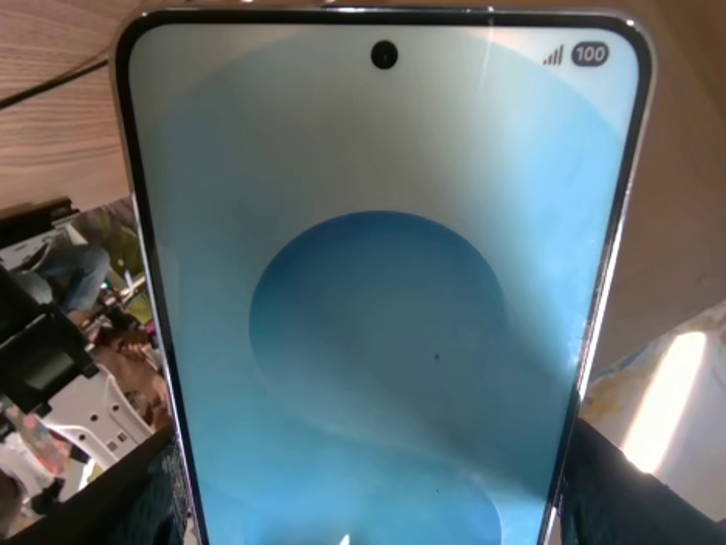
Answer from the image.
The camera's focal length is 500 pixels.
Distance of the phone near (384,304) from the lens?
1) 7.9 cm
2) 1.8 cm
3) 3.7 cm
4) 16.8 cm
1
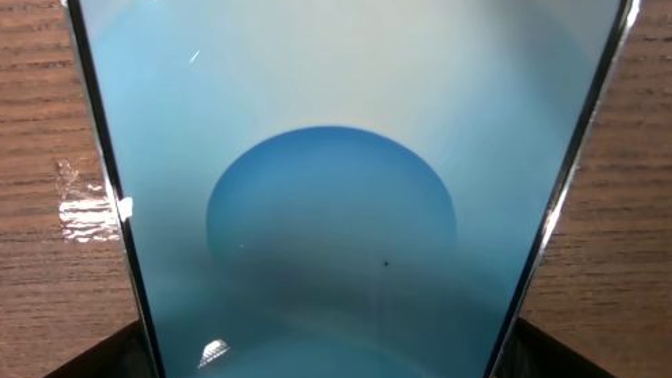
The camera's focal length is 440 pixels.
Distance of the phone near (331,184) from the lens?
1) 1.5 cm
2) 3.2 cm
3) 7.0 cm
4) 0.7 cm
3
